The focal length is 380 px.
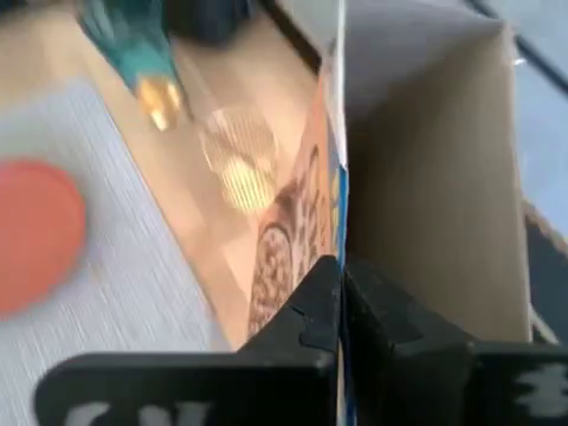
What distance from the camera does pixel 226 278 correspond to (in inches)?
18.53

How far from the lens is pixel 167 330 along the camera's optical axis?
0.448 meters

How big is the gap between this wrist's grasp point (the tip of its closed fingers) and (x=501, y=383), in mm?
74

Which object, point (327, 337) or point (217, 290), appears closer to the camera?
point (327, 337)

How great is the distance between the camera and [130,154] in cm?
54.2

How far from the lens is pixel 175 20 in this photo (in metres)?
0.572

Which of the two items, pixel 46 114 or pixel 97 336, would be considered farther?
pixel 46 114

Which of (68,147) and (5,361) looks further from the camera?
(68,147)

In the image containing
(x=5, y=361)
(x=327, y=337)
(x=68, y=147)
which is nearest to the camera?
(x=327, y=337)

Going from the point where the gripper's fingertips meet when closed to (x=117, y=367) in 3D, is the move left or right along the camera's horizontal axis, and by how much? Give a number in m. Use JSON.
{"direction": "left", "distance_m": 0.028}

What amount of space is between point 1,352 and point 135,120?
1.105 feet

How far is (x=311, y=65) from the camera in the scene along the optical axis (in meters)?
0.596

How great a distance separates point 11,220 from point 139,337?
9.21 inches

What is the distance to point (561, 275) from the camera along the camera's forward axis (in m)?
0.461

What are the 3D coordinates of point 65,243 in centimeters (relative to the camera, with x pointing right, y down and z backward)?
(-26.9, 3.7, -47.8)

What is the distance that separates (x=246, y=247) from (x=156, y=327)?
0.458ft

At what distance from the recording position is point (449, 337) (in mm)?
62

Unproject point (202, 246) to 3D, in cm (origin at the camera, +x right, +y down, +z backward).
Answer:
(-10.2, 4.2, -48.7)

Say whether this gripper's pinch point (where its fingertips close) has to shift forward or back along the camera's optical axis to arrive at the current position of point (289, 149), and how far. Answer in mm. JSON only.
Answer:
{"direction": "forward", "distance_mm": 430}

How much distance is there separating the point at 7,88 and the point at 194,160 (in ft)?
1.076

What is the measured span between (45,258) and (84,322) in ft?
0.311

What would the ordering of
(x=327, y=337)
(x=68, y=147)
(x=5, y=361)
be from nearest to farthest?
1. (x=327, y=337)
2. (x=5, y=361)
3. (x=68, y=147)

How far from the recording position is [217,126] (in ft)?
1.823

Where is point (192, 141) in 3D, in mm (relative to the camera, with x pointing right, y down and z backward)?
(-130, -102, -549)

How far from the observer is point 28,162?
503mm

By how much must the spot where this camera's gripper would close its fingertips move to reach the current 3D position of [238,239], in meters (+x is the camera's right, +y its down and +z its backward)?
(-0.071, 0.015, -0.381)
